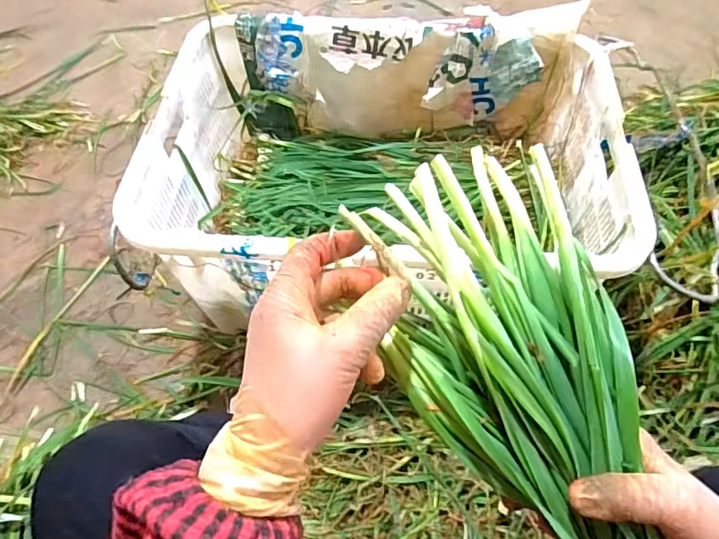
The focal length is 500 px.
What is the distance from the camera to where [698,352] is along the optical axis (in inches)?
29.57

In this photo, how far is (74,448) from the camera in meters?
0.44

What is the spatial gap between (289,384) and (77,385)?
82.9 cm

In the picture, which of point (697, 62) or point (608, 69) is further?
point (697, 62)

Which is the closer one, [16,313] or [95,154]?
[16,313]

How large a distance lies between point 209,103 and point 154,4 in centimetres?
92.3

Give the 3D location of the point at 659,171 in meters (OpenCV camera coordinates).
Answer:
(0.519, -0.170, 0.851)

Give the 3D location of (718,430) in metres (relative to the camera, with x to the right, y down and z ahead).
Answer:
(0.532, 0.238, 0.724)

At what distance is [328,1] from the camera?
1598mm

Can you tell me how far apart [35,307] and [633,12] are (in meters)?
1.88

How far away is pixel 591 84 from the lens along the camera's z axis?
815 millimetres

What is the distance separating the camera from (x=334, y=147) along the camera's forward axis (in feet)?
3.35

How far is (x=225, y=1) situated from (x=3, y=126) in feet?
2.41

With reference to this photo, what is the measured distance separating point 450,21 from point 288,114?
0.36m

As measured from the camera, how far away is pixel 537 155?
1.011ft

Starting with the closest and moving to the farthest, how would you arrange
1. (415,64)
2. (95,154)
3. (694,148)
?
1. (694,148)
2. (415,64)
3. (95,154)

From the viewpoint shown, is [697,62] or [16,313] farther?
[697,62]

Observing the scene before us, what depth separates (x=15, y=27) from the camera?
1.52m

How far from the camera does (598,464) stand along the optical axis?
0.28 metres

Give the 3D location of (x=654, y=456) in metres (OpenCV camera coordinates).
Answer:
(0.179, 0.113, 0.298)

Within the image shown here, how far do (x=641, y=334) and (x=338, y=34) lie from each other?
71.0cm

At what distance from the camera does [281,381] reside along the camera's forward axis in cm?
25.3

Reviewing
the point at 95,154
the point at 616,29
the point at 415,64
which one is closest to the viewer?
the point at 415,64
